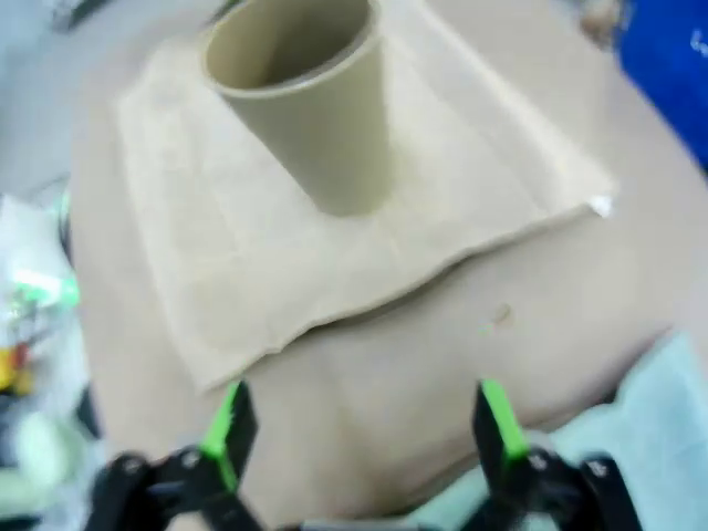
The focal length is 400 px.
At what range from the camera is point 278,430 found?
0.916ft

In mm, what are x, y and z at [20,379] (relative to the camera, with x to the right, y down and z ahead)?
(-556, 174, 475)

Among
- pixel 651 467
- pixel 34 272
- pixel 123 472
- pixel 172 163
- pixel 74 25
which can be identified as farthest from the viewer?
pixel 74 25

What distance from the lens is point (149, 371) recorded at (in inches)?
12.30

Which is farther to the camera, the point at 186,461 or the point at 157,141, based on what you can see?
the point at 157,141

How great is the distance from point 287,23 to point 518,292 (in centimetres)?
23.1

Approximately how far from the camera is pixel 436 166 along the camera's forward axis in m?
0.296

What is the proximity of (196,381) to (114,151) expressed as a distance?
0.955ft

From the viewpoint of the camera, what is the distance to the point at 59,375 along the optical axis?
0.506 meters

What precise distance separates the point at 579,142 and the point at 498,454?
11.17 inches

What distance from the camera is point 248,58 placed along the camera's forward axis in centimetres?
20.0

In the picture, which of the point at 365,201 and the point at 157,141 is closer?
the point at 365,201

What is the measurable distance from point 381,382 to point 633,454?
19.2 centimetres

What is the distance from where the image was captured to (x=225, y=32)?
0.579 ft

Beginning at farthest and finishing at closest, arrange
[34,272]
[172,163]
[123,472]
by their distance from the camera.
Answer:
[34,272] → [172,163] → [123,472]

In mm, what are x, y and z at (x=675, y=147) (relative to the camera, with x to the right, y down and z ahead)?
(284, -114, 266)

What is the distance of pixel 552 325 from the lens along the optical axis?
258mm

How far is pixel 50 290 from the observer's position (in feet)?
1.668

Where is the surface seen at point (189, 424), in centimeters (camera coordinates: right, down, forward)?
(-13.8, 12.3, 29.4)

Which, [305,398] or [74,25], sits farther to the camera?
[74,25]

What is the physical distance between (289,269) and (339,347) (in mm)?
70

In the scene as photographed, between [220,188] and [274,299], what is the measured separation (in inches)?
4.67

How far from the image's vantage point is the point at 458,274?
0.280 metres
